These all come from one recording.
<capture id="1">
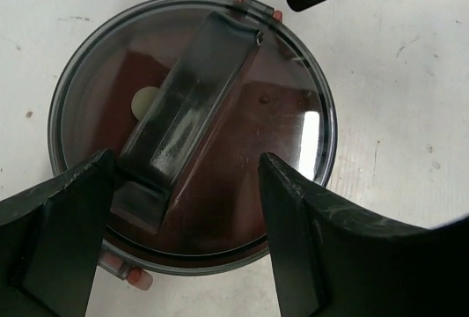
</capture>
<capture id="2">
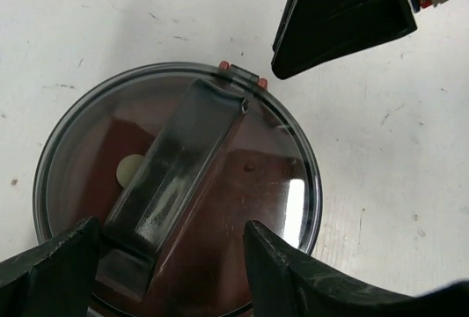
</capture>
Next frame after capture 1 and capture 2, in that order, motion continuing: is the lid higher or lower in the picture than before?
Lower.
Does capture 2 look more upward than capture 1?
Yes.
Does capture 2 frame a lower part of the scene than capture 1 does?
No.
